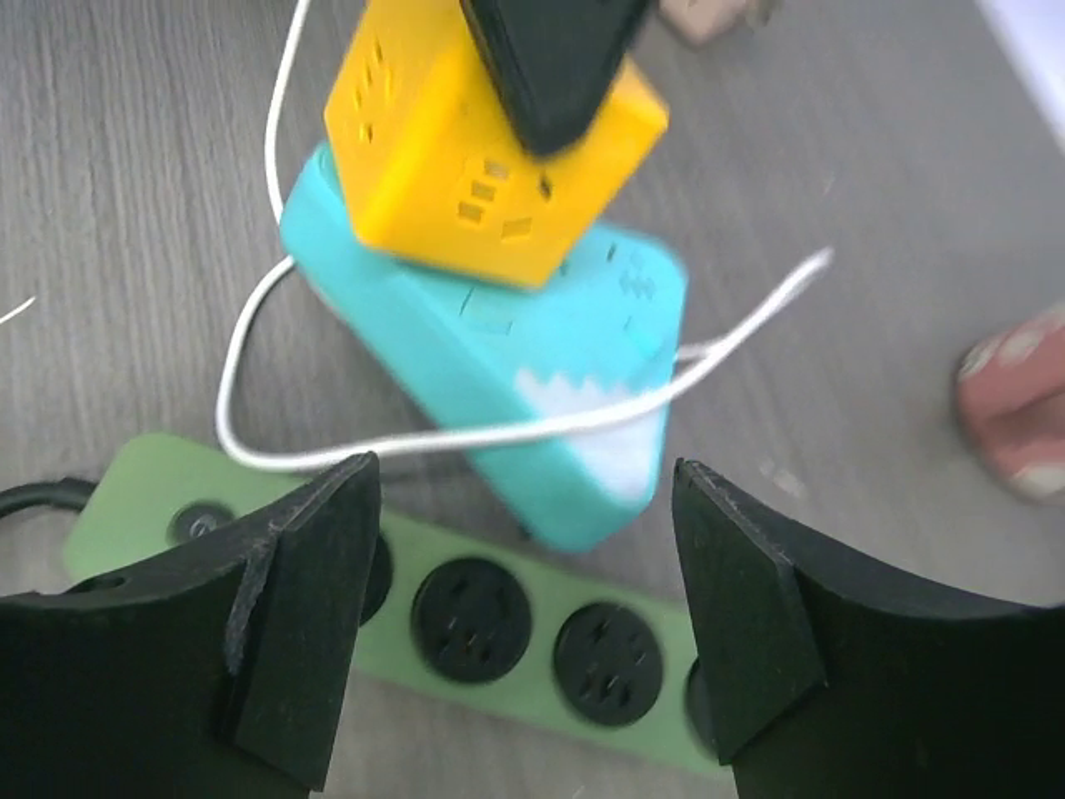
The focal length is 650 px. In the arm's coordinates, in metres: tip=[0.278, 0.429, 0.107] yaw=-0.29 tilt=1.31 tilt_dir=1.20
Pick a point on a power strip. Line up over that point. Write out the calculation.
Power strip: at (483, 628)
Going straight down, the gripper lands at: (468, 532)
Error right in the image ≈ 0.005 m
Error up in the image ≈ -0.029 m
Image right, in the arm's axes = (cos(yaw), sin(yaw)) = (cos(-0.29), sin(-0.29)) = (0.958, -0.286)
Image up, in the arm's axes = (-sin(yaw), cos(yaw)) = (0.286, 0.958)
Move = error right * image right + error up * image up = 0.005 * (0.958, -0.286) + (-0.029) * (0.286, 0.958) = (-0.004, -0.029) m
New position = tip + move = (0.278, 0.429) + (-0.004, -0.029) = (0.274, 0.400) m
Length of the move = sqrt((-0.004)^2 + (-0.029)^2) = 0.029 m
Already lined up (within 0.02 m)? 0.029 >= 0.02, so no
